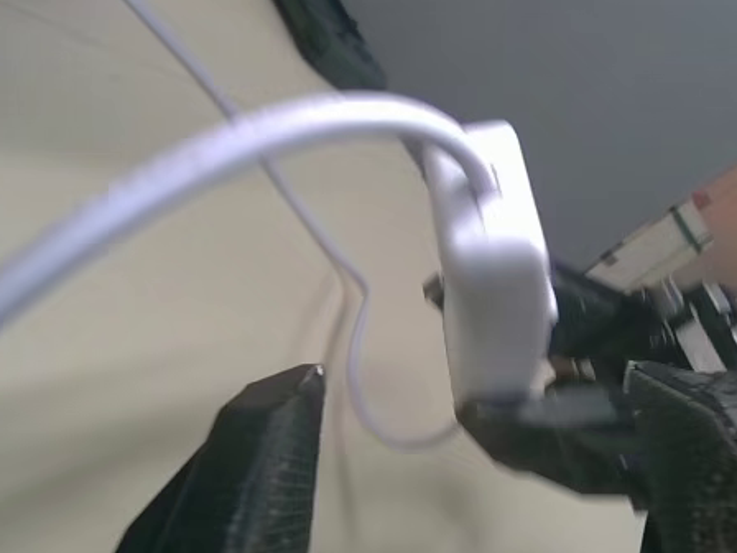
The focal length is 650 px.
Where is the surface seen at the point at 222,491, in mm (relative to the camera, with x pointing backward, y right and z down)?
(-68, -15, 23)

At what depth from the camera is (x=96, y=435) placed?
18.0cm

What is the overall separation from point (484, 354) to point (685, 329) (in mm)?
90

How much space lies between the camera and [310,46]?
55.1 centimetres

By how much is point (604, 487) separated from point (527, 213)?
0.247ft

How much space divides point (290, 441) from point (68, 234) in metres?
0.034

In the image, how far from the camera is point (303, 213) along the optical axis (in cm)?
37.1

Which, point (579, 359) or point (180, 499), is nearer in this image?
point (180, 499)

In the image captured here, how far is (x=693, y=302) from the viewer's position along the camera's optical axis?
17.1 cm

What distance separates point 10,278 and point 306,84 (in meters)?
0.488

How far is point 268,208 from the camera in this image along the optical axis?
34.5cm

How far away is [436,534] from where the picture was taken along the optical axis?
0.274m

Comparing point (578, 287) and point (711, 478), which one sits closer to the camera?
point (711, 478)

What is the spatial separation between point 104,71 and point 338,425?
0.188m

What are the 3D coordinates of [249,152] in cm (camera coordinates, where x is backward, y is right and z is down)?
(-7.5, -1.3, -1.4)

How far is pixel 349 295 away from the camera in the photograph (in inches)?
13.89

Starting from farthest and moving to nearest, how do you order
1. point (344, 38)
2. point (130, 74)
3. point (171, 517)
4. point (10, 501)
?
point (344, 38) > point (130, 74) > point (10, 501) > point (171, 517)

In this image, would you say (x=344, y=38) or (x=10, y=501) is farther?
(x=344, y=38)

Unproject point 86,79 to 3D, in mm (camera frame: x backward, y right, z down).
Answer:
(-290, -119, -83)

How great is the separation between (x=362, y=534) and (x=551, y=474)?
12.7 centimetres

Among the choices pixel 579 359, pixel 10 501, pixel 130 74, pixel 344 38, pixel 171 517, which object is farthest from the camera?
pixel 344 38

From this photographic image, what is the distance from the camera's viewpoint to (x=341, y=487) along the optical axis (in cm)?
24.5

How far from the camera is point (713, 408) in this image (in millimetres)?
73
